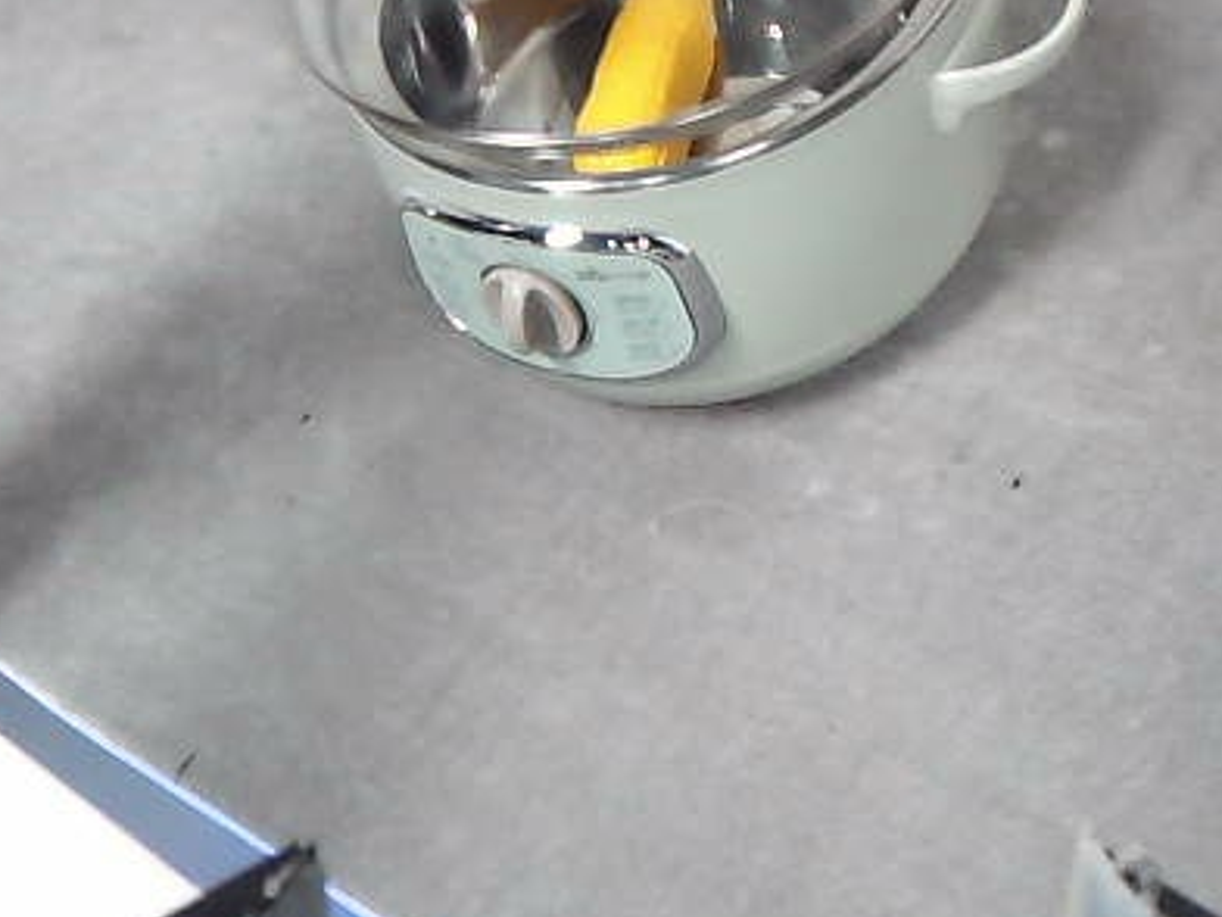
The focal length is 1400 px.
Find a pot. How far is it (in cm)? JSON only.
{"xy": [709, 247], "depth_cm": 46.2}
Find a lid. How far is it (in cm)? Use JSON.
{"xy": [550, 23], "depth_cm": 59.1}
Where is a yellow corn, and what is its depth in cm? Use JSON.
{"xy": [659, 51], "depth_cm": 53.1}
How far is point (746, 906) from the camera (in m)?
0.464
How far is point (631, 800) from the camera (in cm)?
48.8
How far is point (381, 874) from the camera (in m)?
0.491
